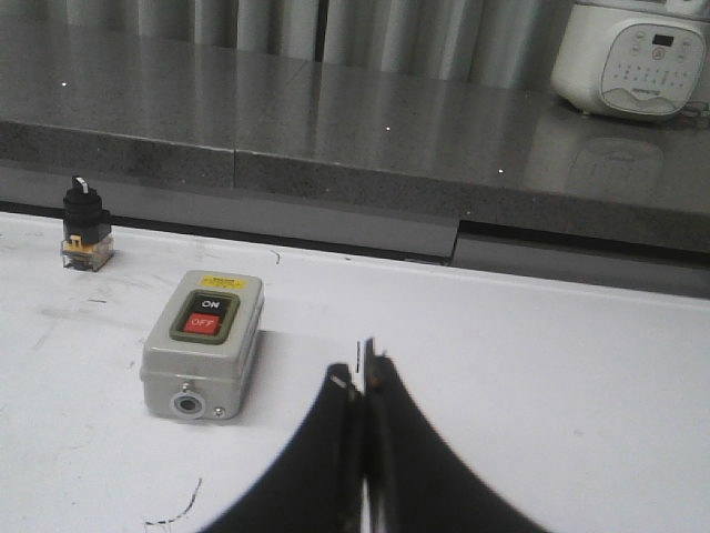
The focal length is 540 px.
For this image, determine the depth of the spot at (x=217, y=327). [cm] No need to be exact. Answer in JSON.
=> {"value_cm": 33}
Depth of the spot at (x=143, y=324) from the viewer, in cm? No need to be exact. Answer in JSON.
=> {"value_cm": 41}
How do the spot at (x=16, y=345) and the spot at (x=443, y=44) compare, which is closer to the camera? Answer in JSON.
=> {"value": "spot at (x=16, y=345)"}
